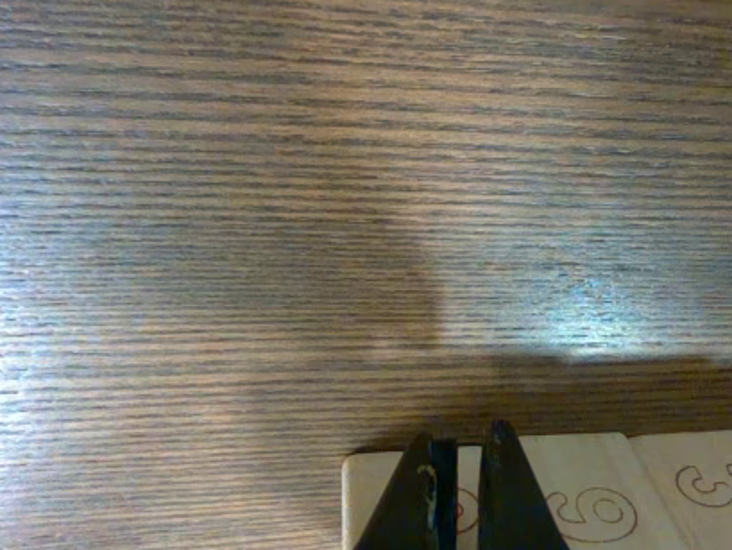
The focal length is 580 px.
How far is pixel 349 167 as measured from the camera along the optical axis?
8.9cm

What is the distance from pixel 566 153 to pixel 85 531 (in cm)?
12.0

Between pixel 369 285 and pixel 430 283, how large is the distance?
0.01 metres

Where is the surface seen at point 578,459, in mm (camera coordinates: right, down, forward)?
(43, 38, 115)

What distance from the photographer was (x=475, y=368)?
0.11 metres

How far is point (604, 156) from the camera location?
0.09 metres

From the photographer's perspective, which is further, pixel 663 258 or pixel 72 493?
pixel 72 493

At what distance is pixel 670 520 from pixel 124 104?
11.6 centimetres

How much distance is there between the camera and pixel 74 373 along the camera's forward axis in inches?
4.22

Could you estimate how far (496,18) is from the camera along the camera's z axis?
0.08 metres

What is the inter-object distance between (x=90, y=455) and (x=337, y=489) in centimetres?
4.7

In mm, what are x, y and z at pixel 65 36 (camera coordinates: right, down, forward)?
(-38, -31, 79)

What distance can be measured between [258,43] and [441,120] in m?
0.03

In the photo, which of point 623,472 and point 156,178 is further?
point 623,472

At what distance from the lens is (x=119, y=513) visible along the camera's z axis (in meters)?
0.12

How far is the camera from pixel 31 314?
0.330 ft

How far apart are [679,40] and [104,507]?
0.442ft

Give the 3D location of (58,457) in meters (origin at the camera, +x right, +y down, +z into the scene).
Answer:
(-0.056, 0.034, 0.117)

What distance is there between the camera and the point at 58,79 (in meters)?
0.08

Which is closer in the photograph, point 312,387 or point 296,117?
point 296,117

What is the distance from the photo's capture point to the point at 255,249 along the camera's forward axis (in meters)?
0.10
